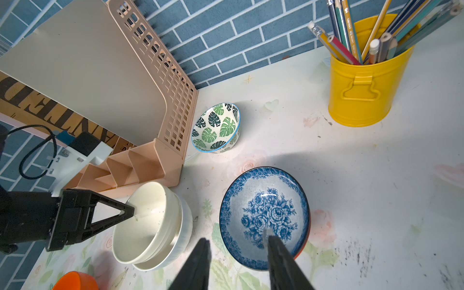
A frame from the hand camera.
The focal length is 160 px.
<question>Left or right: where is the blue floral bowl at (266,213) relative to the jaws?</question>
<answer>right</answer>
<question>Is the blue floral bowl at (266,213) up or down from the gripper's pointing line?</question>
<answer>down</answer>
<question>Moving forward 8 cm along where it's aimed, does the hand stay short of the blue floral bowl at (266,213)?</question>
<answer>yep</answer>
